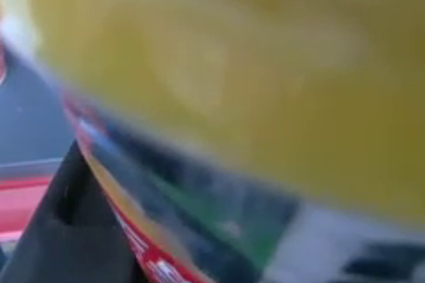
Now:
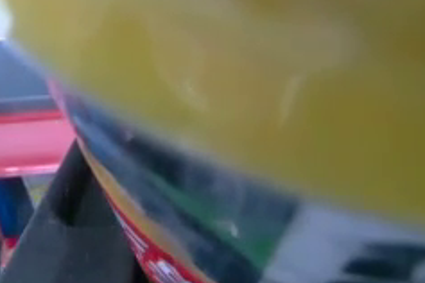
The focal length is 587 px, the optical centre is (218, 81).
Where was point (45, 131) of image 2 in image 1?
[16, 197]
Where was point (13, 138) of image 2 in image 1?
out of view
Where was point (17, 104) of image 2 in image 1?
out of view
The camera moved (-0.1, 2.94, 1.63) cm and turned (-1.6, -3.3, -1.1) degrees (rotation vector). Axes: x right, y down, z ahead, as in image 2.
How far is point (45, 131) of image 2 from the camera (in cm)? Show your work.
Same point in image 1: (16, 197)
Lens distortion: small
With the camera's turn undone = (16, 197) rotated by (1.6, 3.3, 1.1) degrees = (52, 175)
Disparity in y = 175 − 131 = 44 px
Pixels from centre = 175 − 81 = 94 px
Depth = (focal length × move down − pixels from centre × move ahead) / disparity = (587 × 2.94 − 94 × 1.63) / 44 = (1725.78 − 153.22) / 44 = 1572.56 / 44 = 35.7 cm
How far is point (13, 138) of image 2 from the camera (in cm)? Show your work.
Same point in image 1: out of view, so can't triangulate
Depth by eye ≈ 35.7 cm
